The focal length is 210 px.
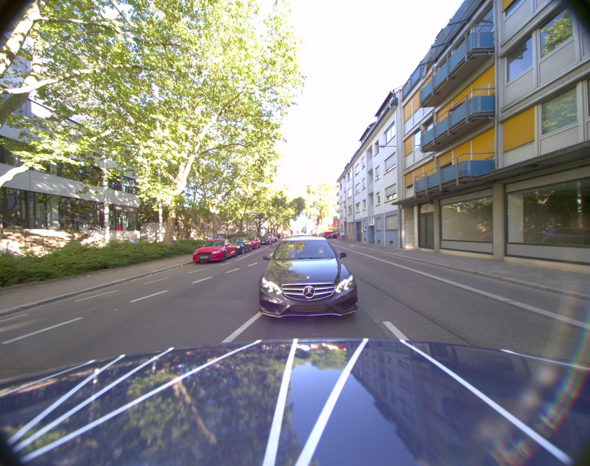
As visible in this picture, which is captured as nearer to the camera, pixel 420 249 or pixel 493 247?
pixel 493 247

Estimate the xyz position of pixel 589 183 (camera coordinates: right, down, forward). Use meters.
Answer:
(8.83, -1.56, 6.24)

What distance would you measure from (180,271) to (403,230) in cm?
1634

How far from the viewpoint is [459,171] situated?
927 cm

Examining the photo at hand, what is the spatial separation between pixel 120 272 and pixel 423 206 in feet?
60.1

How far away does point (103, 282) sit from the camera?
25.7ft

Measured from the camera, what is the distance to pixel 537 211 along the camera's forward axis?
1269 centimetres

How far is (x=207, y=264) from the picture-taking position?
12.6m

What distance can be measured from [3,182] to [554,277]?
17.8 metres

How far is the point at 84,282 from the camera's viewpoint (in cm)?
797

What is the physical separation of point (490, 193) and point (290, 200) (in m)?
41.7

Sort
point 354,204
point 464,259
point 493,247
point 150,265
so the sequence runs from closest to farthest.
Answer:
point 493,247 < point 464,259 < point 150,265 < point 354,204

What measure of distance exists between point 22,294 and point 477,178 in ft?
55.5

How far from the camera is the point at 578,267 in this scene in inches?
256

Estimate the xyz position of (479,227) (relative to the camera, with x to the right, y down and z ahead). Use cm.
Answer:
(1126, -46, 1273)

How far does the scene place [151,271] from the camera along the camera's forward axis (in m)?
10.3

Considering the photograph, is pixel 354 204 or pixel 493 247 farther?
pixel 354 204

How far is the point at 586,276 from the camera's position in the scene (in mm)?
6360

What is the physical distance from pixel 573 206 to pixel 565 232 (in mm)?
1608

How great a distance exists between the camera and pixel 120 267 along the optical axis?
396 inches

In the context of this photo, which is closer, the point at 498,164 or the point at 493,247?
the point at 498,164

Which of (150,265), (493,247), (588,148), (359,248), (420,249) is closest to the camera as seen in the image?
(588,148)

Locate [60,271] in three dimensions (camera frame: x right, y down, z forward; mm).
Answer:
(-9051, 1385, 7971)
